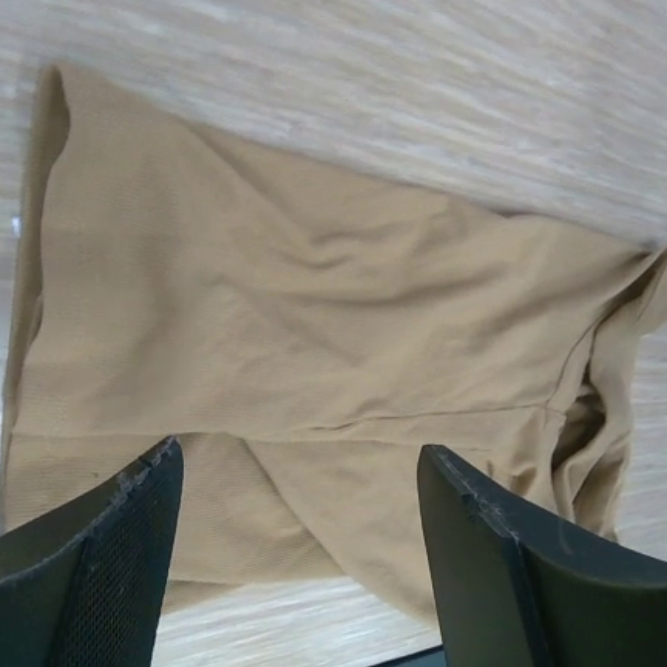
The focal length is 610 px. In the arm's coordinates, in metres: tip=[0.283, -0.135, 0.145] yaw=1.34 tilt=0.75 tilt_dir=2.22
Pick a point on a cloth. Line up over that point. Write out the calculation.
Cloth: at (297, 315)
Going straight down, the gripper lands at: (148, 332)
Offset right in the picture ≈ 0.071 m
Offset up in the picture ≈ -0.001 m
Picture right, in the arm's axes = (cos(yaw), sin(yaw)) = (cos(1.34), sin(1.34)) = (0.229, 0.973)
Picture up, in the arm's axes = (-sin(yaw), cos(yaw)) = (-0.973, 0.229)
Move = offset right × picture right + offset up × picture up = 0.071 × (0.229, 0.973) + (-0.001) × (-0.973, 0.229) = (0.017, 0.069) m
Goal = tip + move = (0.283, -0.135) + (0.017, 0.069) = (0.300, -0.066) m
Length of the move = √(0.017² + 0.069²) = 0.071 m
Already lined up (within 0.02 m)? 0.071 ≥ 0.02, so no
